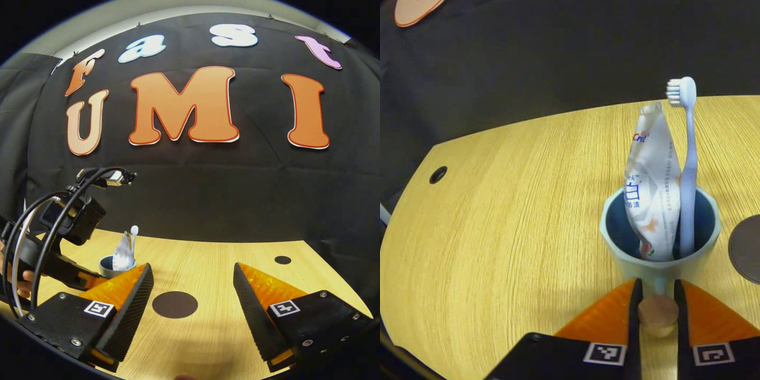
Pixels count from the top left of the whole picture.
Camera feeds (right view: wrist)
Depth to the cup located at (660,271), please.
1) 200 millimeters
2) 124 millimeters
2)

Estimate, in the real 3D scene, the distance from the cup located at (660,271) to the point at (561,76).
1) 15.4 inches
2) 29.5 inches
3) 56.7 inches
1)

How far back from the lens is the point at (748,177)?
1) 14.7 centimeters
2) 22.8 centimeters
2)

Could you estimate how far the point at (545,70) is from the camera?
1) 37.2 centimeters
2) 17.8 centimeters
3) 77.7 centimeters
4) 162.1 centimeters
1)

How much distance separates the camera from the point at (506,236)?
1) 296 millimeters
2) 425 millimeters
1)

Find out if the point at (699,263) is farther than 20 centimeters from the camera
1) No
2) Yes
1)

